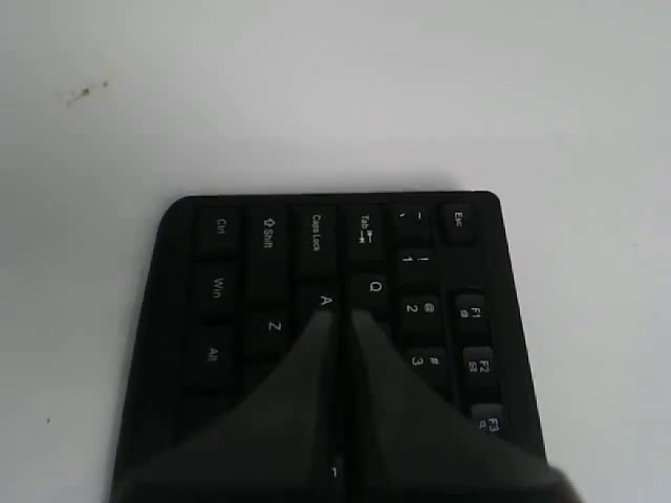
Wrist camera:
how far is the hand from the keyboard at column 245, row 266 at the finger tips
8.9 cm
